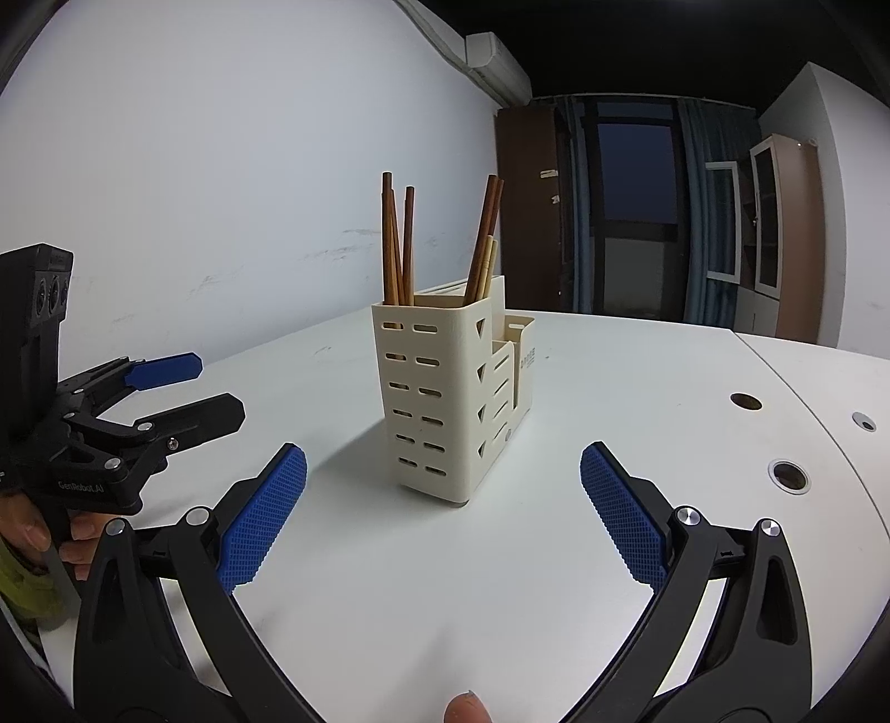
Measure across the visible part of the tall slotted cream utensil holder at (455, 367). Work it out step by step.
True span ≈ 16.4 cm
Edges: (449, 287), (473, 491)
Span in the image = sqrt((473 - 449)^2 + (491 - 287)^2) = 205 px
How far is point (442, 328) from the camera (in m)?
0.210
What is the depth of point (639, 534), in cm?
6.9
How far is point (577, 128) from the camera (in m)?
2.460
